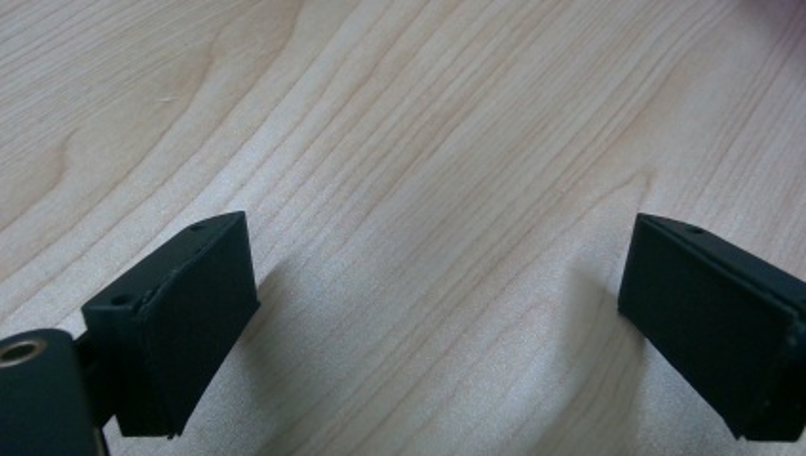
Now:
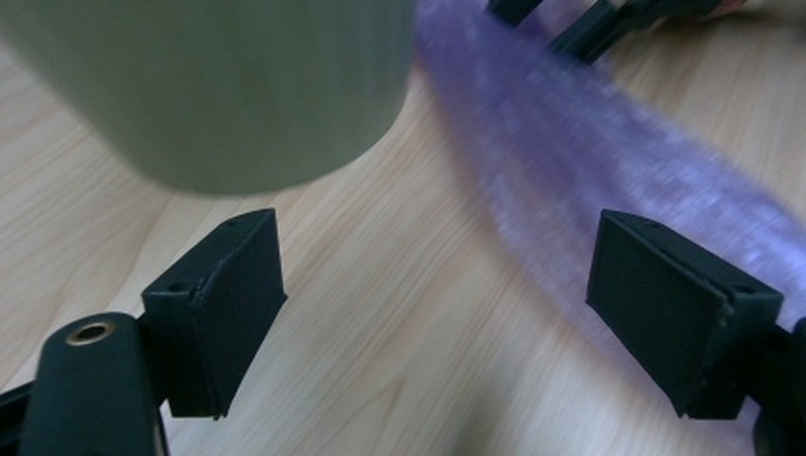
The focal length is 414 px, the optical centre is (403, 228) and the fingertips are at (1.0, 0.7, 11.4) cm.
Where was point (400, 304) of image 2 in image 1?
[631, 95]
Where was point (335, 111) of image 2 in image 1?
out of view
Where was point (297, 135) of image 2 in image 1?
out of view
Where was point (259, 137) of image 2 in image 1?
out of view
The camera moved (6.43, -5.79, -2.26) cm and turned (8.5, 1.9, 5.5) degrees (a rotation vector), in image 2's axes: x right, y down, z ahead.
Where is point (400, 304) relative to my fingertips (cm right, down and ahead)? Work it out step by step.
In image 1: (631, 95)
Lens distortion: small
With the camera's turn undone = (631, 95) rotated by (-8.5, -1.9, -5.5) degrees = (595, 143)
Parallax in x = 595 − 400 = 195 px
Pixels from centre = 595 − 403 = 192 px
Depth = (focal length × move right − pixels from centre × move ahead) ÷ parallax = (414 × 6.43 − 192 × (-2.26)) ÷ 195 = (2662.02 − (-433.92)) ÷ 195 = 3095.94 ÷ 195 = 15.9 cm
Right of the camera = (x − centre x) × depth ÷ focal length = (400 − 403) × 15.9 ÷ 414 = -0.1 cm
Down from the camera = (y − centre y) × depth ÷ focal length = (304 − 228) × 15.9 ÷ 414 = 2.9 cm
Offset = (right, down, depth) − fingertips = (-0.1, 2.9, 15.9) − (1.0, 0.7, 11.4) = (-1.1, 2.2, 4.5) cm
Between the fingers? no
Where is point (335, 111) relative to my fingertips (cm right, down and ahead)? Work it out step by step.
In image 1: out of view, so can't triangulate
Depth ≈ 16.8 cm
Right of the camera = (x − centre x) × depth ÷ focal length = (335 − 403) × 16.8 ÷ 414 = -2.8 cm
Down from the camera = (y − centre y) × depth ÷ focal length = (111 − 228) × 16.8 ÷ 414 = -4.7 cm
Offset = (right, down, depth) − fingertips = (-2.8, -4.7, 16.8) − (1.0, 0.7, 11.4) = (-3.8, -5.4, 5.4) cm
Between the fingers? no
